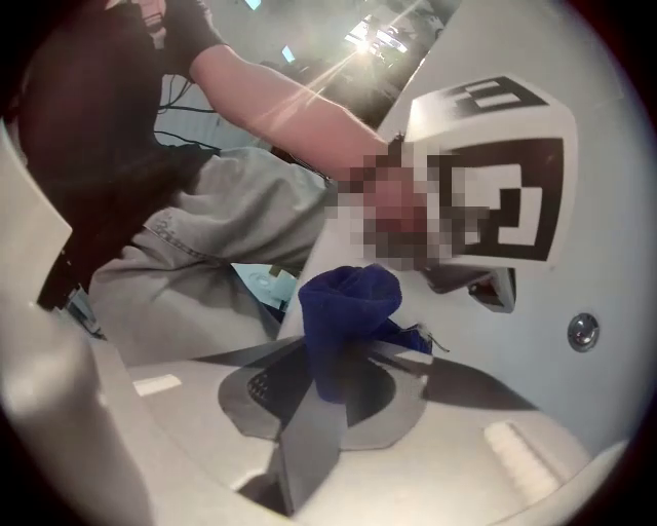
distance camera the surface at column 348, row 335
Use inches. Answer in JSON.
Answer: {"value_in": 3.5}
Please tell me the depth of the surface at column 334, row 346 as seen from the camera. Use inches. Answer in JSON.
Answer: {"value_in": 3.5}
Range to the surface at column 374, row 292? Use inches. Answer in JSON.
Answer: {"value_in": 4.0}
i need the depth for the surface at column 378, row 278
Use inches. Answer in JSON.
Answer: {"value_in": 4.1}
the depth at the surface at column 271, row 382? Use inches. Answer in JSON.
Answer: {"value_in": 2.5}
How much is the distance from the surface at column 376, row 346 to the surface at column 374, row 292? Use inches. Answer in JSON.
Answer: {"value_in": 1.4}
